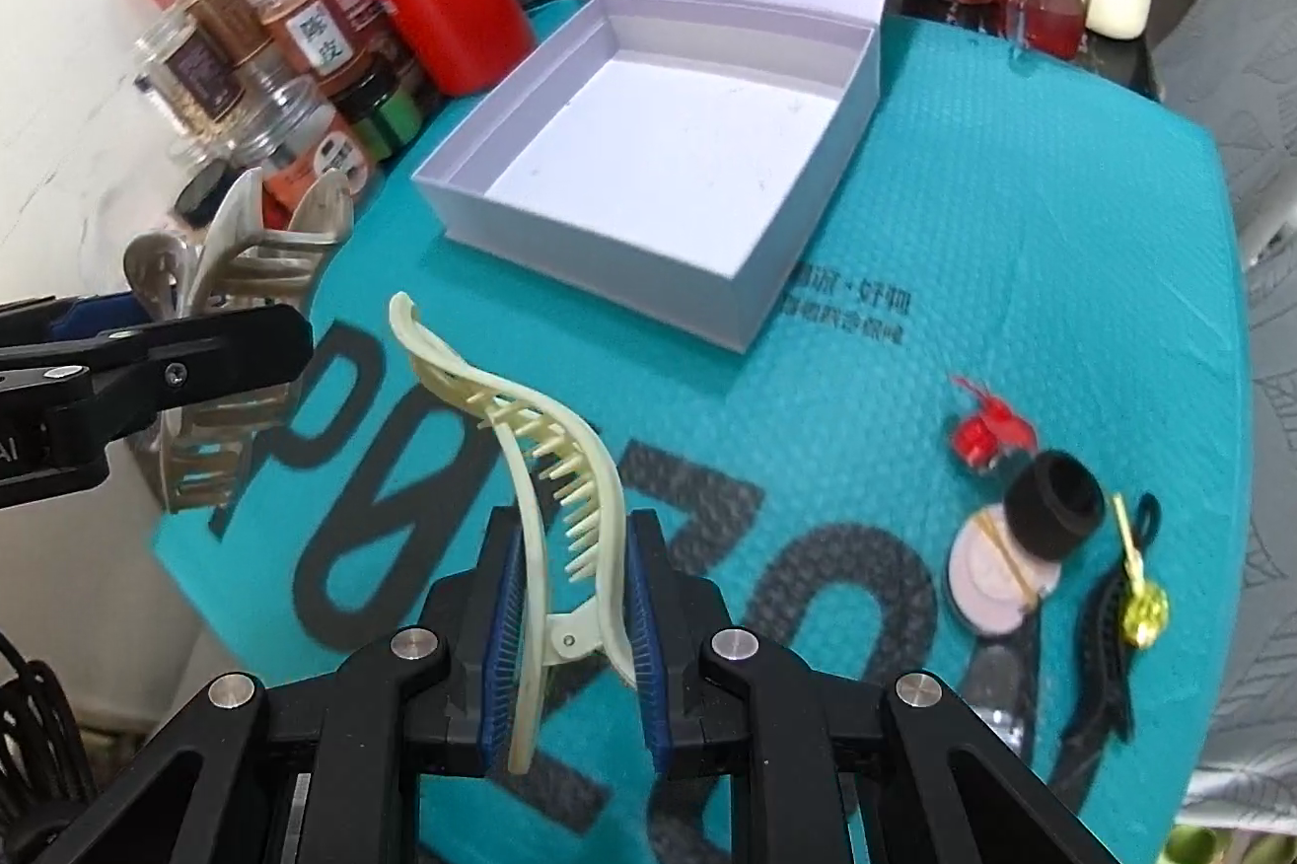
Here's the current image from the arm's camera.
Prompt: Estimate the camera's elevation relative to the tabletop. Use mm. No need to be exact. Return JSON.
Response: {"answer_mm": 262}

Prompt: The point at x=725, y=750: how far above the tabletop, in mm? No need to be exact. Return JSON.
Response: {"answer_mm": 186}

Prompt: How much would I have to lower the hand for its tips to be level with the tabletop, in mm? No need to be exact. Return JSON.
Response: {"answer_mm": 139}

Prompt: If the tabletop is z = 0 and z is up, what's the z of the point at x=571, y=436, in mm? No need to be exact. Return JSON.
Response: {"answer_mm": 160}

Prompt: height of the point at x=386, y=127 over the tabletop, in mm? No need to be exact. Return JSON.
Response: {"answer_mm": 26}

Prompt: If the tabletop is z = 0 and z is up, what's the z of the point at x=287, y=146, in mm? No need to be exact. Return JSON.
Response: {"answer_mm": 86}

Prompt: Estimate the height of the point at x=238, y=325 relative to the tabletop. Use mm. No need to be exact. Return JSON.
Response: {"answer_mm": 193}

